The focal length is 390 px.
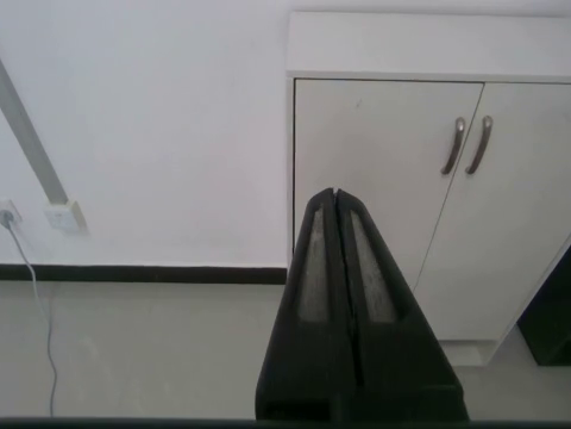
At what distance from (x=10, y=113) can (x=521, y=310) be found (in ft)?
3.745

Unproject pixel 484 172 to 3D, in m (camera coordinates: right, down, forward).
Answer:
(0.300, -0.064, 0.570)

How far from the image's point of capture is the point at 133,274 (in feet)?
3.779

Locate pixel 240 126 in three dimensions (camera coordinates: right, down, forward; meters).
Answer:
(-0.095, -0.187, 0.836)

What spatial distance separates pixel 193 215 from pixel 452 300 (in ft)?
2.127

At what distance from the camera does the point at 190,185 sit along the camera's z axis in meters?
0.942

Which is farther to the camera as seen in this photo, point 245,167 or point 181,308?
point 181,308

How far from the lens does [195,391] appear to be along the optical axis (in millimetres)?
954

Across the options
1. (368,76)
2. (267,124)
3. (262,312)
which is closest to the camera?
(368,76)

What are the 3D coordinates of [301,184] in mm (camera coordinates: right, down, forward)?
(24, -45, 572)

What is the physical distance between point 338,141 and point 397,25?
0.806ft

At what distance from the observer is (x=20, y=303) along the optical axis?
1133 millimetres

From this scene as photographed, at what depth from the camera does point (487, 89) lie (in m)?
0.486

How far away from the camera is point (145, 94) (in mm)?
795

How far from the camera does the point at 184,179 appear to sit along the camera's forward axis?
932 millimetres

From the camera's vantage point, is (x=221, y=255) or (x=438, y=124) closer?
(x=438, y=124)

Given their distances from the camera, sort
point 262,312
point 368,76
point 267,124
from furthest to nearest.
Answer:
point 262,312, point 267,124, point 368,76

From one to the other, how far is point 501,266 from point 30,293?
4.074ft

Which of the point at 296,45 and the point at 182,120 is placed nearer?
the point at 296,45

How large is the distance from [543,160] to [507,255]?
0.686 ft

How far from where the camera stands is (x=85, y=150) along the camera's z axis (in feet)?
2.910

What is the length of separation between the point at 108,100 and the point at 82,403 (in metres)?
0.711

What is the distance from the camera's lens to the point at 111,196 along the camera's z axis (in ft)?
3.186
